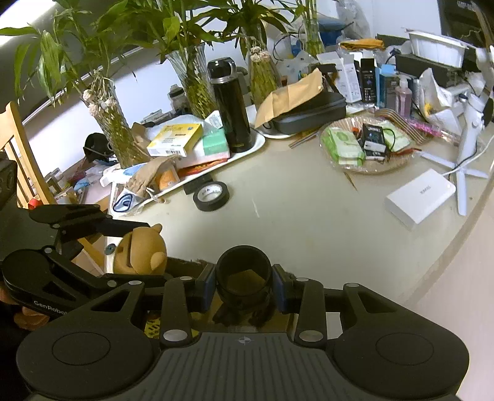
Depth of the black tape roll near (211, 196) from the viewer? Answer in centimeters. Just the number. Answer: 48.6
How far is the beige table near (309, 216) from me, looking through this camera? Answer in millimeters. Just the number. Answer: 386
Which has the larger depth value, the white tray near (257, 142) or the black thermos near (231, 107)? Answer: white tray
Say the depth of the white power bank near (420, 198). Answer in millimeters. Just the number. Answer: 315
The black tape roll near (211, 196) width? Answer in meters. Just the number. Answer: 0.073
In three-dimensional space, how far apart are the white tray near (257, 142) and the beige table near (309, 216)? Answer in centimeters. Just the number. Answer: 28.6
